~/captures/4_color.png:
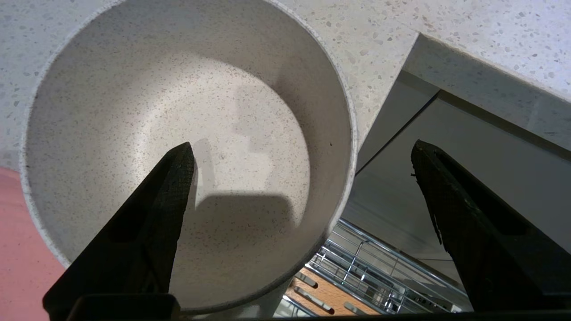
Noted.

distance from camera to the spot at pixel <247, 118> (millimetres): 178
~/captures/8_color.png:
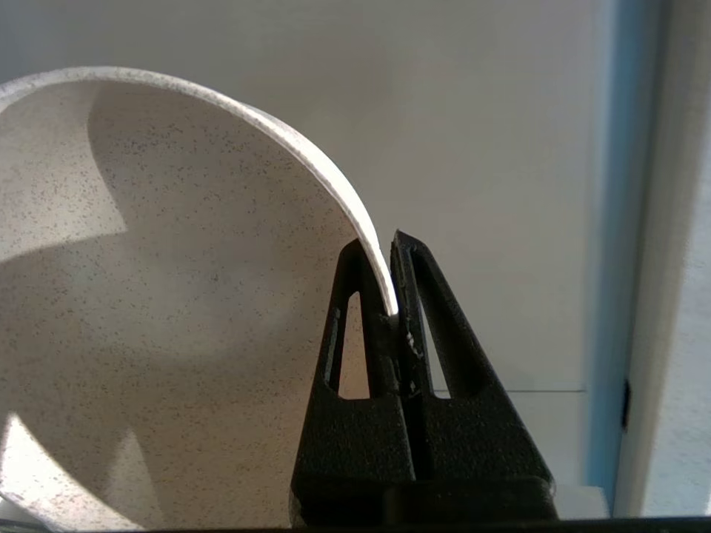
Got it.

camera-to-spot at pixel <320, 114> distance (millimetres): 228
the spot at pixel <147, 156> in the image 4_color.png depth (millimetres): 171
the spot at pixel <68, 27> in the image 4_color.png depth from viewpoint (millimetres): 197
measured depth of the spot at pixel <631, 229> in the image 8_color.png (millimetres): 237
